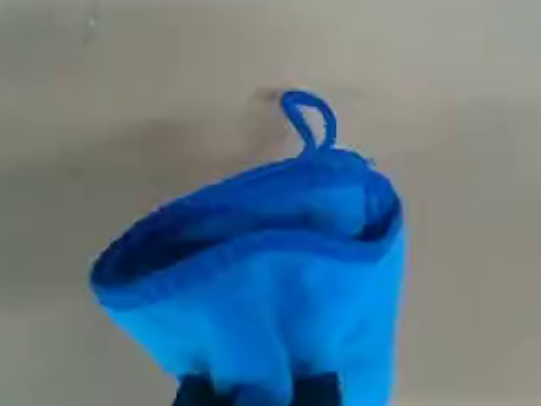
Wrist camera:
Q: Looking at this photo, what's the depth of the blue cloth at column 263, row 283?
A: 12.8 cm
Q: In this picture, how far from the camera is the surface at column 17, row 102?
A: 27.8 cm
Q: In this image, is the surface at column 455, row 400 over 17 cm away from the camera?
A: Yes
